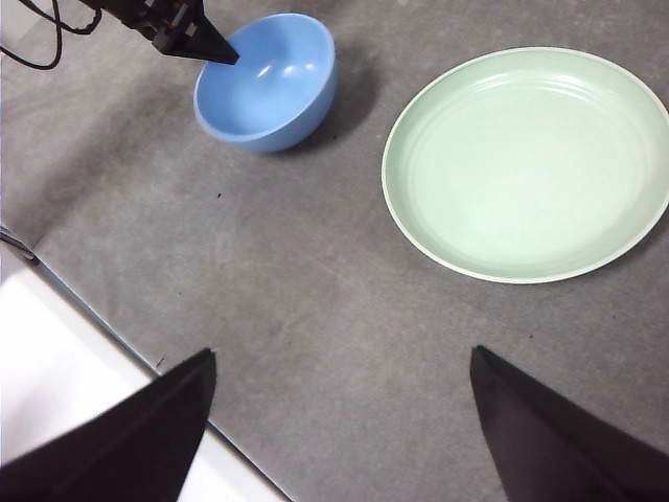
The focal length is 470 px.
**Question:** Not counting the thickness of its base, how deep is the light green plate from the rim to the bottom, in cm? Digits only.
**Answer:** 2

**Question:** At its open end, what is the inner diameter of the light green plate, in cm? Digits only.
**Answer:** 18

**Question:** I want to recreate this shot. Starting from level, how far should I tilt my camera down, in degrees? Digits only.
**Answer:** 60

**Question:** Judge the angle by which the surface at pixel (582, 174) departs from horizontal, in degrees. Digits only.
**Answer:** 1

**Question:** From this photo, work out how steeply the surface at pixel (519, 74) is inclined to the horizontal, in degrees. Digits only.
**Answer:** 23

